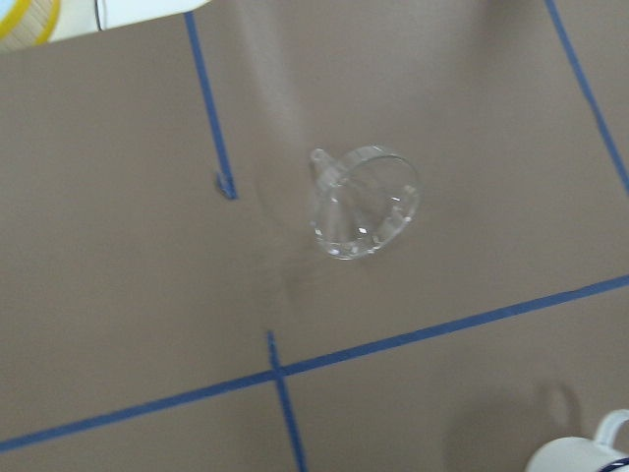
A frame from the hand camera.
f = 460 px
How far is the surface at (227, 77) from me, looking through this camera? Report lengths in m.

0.484m.

Does the surface at (134, 169) fall at a range of less than 0.7m from the camera? (yes/no)

Yes.

need distance the surface at (134, 169) to the surface at (70, 117)
Report lengths in m.

0.090m.

Distance of the surface at (595, 407) from the lens? Report lengths in m.

0.428m.

